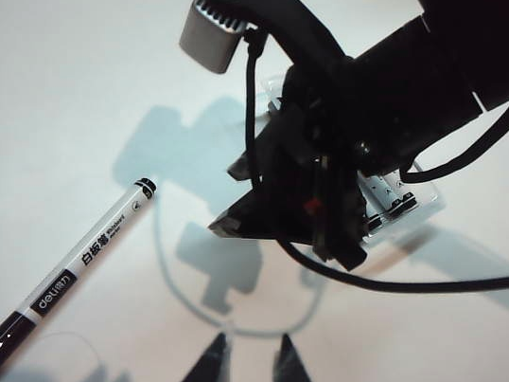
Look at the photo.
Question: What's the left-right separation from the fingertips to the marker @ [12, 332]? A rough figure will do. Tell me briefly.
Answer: Roughly 15 cm to the left.

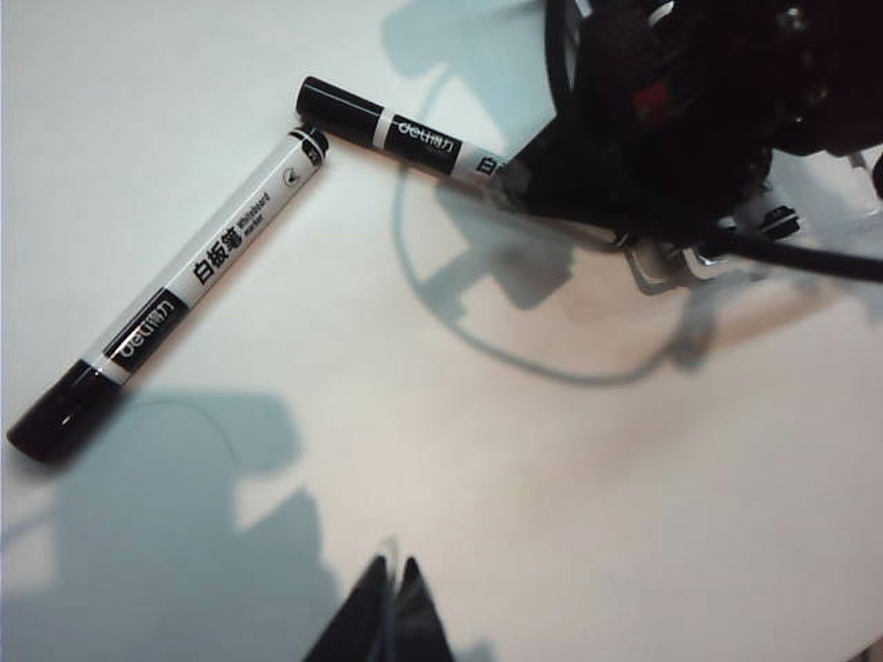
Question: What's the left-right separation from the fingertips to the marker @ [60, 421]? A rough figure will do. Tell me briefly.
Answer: Roughly 11 cm to the left.

